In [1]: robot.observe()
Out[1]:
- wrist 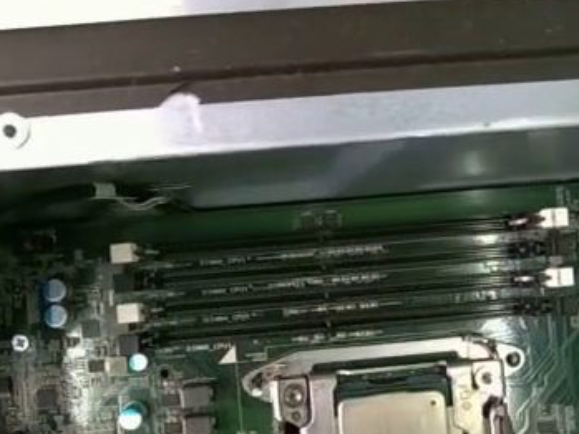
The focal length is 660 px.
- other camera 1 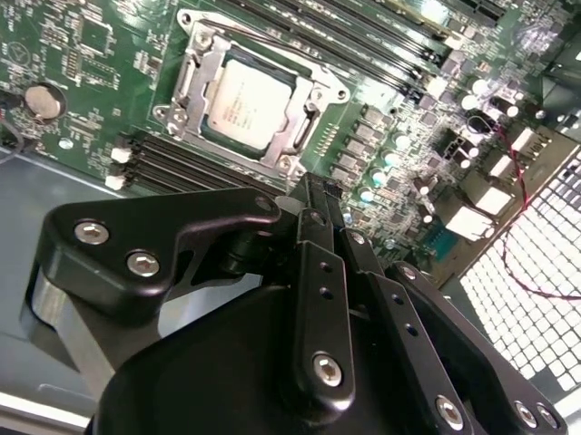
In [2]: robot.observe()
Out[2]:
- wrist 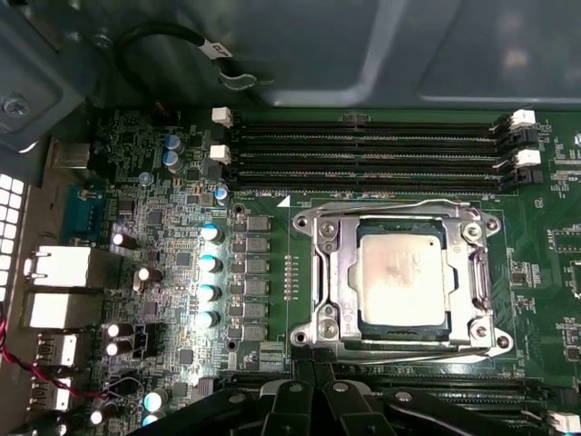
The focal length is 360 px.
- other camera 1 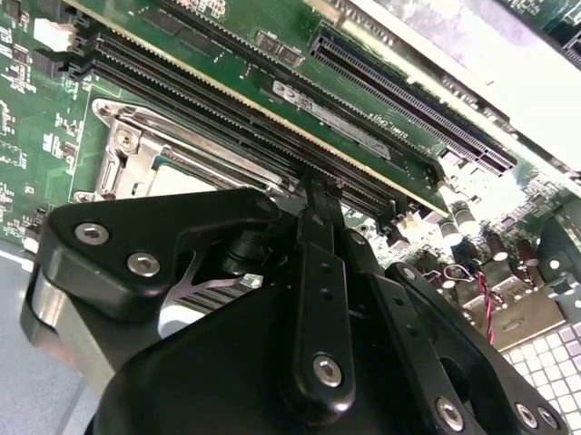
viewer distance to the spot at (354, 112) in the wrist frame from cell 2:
7.5 inches.
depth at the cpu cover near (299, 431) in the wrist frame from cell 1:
8.9 inches.
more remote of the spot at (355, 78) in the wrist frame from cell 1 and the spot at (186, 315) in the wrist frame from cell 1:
The spot at (186, 315) in the wrist frame from cell 1.
